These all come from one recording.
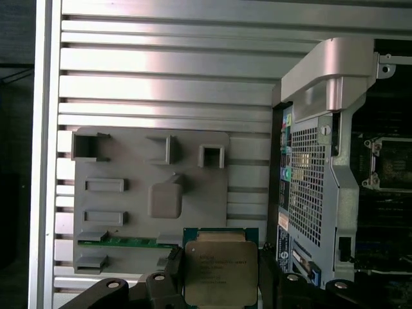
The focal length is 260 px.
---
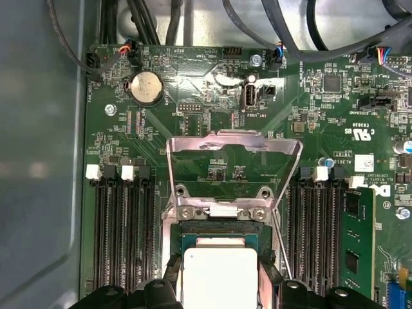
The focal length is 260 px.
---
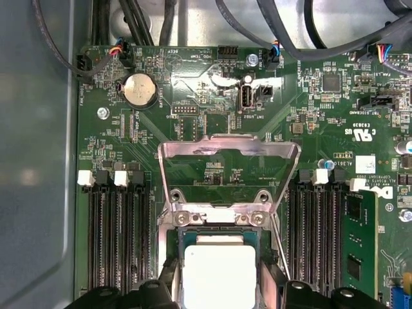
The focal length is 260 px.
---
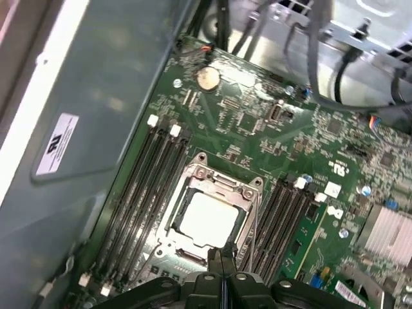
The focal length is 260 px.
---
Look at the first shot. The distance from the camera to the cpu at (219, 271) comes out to 14.9 centimetres.
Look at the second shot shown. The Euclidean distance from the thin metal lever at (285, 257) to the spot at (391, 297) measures 7.4 centimetres.
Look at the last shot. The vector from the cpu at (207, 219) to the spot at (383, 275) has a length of 17.6 centimetres.
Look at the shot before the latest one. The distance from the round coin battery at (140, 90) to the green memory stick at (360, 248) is 15.8 centimetres.
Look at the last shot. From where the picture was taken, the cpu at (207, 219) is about 22.4 centimetres away.
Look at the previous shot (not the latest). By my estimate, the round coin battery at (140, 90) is 15.7 centimetres from the camera.
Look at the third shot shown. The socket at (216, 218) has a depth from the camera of 15.4 centimetres.
